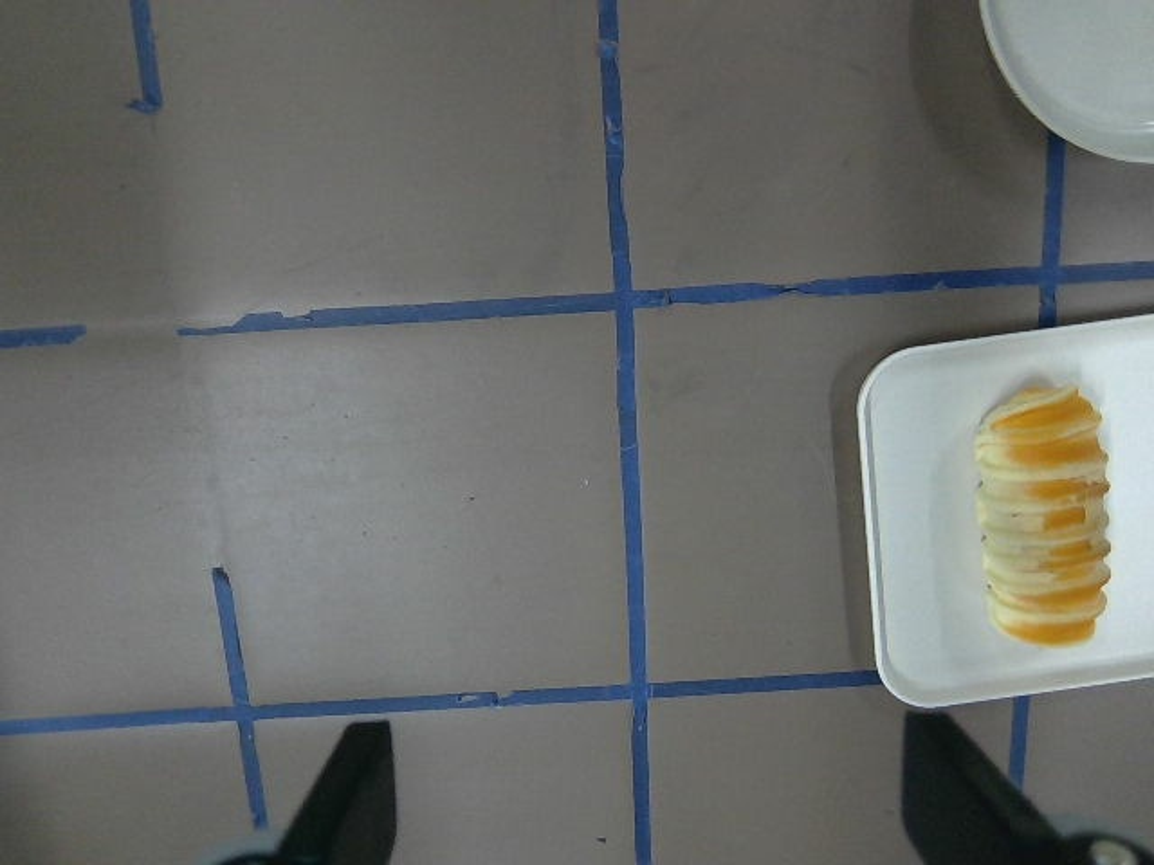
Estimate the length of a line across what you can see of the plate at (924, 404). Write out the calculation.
True span ~ 22.1 cm
Edge pixels: (1003, 335), (1029, 693)
Span in the image = sqrt((1029 - 1003)**2 + (693 - 335)**2) = 359 px
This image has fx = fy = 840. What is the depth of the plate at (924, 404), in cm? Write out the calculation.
Depth = focal length * true span / span in the image = 840 * 22.1 / 359 = 51.7 cm
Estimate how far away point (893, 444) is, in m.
0.479
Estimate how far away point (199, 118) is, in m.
0.440
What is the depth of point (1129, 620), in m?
0.504
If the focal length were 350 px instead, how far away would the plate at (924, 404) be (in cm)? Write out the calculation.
Depth = focal length * true span / span in the image = 350 * 22.1 / 359 = 21.5 cm
